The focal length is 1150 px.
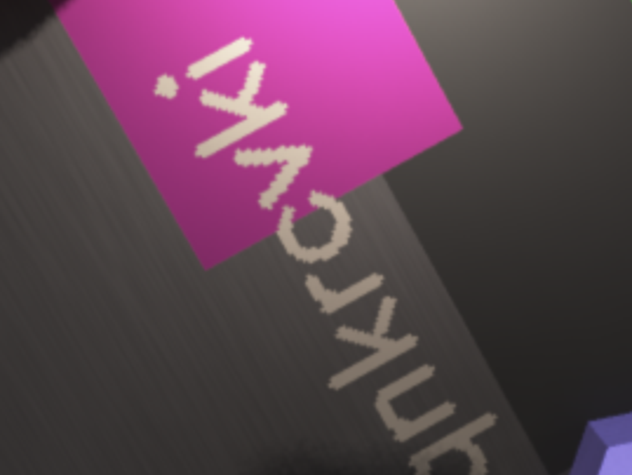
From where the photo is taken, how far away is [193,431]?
190mm

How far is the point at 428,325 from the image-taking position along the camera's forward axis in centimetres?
18.7

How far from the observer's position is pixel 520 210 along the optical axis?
18.5 cm

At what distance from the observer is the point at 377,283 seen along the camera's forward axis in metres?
0.187

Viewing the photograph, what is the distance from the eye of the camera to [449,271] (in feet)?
0.610
